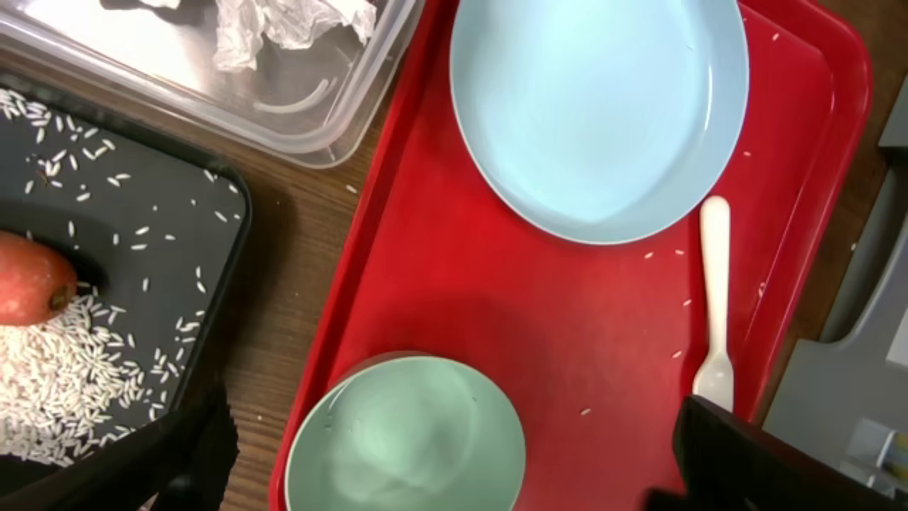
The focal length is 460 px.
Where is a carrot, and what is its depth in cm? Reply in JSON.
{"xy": [30, 277], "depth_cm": 19.5}
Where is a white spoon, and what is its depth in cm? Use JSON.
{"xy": [714, 307], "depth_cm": 30.6}
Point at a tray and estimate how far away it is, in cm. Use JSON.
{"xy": [568, 412], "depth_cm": 29.7}
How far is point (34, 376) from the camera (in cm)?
22.2
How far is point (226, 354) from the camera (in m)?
0.25
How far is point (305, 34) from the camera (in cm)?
21.9
